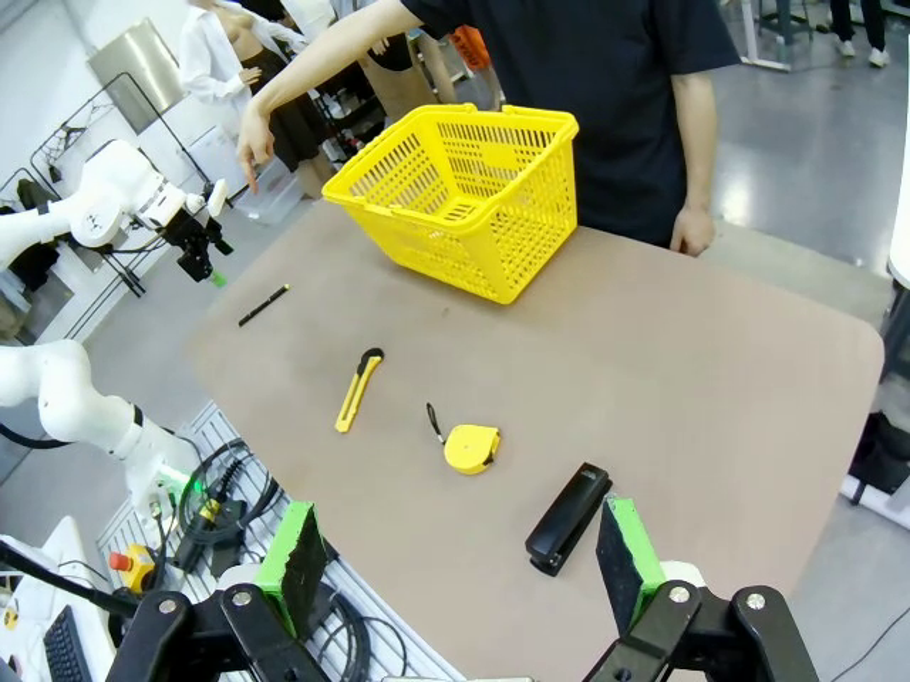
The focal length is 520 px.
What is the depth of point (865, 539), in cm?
100.6
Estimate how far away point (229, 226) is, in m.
3.609
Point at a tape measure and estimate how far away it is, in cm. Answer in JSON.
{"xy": [468, 448], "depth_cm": 59.5}
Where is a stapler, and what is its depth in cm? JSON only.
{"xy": [568, 516], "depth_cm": 47.7}
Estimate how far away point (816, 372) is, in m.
0.495
